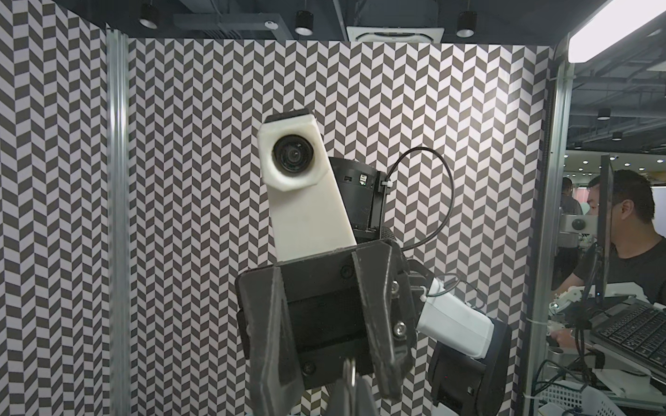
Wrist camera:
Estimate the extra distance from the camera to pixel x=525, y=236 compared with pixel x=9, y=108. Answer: 5.5 in.
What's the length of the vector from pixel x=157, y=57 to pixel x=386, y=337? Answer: 32.1 in.
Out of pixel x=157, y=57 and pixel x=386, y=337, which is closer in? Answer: Pixel x=386, y=337.
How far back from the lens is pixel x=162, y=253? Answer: 29.8 in.
